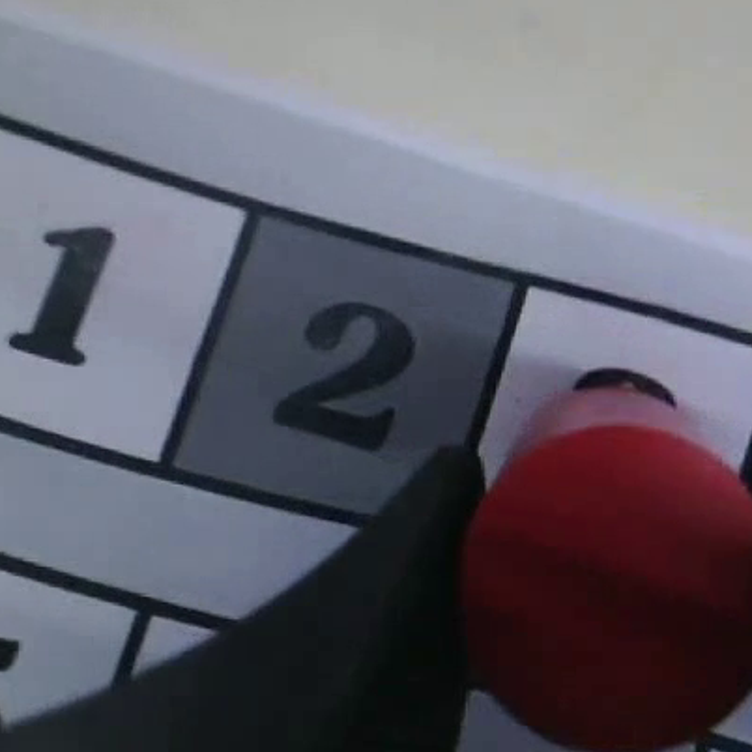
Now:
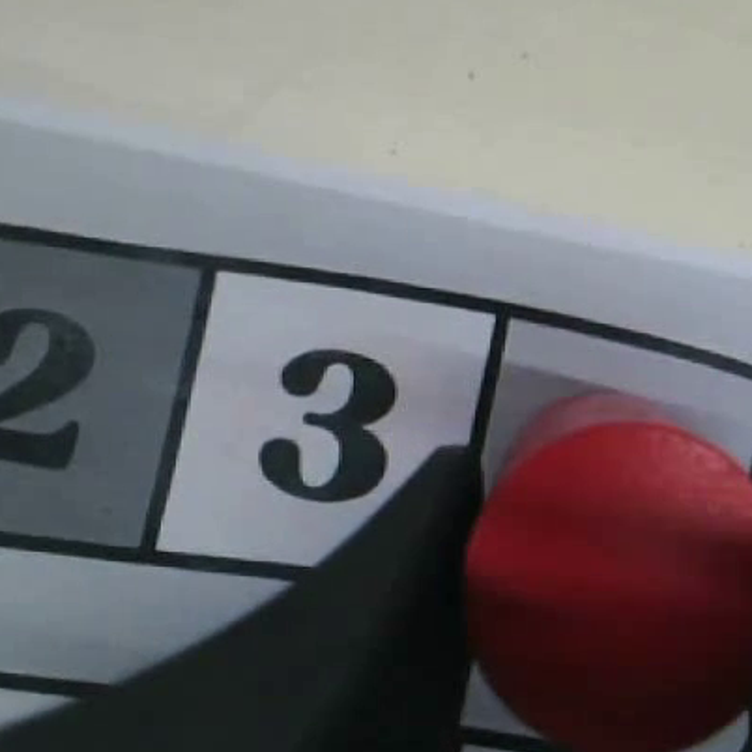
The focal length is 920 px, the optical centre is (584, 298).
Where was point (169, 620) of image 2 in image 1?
hidden
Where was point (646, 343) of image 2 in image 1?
out of view
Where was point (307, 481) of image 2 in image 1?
hidden
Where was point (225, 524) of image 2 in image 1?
hidden
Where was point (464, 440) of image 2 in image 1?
[737, 471]
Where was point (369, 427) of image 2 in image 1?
hidden
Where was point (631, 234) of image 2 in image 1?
out of view
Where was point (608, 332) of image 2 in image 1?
out of view
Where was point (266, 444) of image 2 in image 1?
hidden
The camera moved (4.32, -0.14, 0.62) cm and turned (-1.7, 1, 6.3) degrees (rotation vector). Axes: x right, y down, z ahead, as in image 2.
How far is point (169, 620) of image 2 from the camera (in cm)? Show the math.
In image 1: hidden, so can't triangulate
Depth ~ 13.9 cm
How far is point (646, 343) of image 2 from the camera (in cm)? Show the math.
In image 1: out of view, so can't triangulate
Depth ~ 14.6 cm
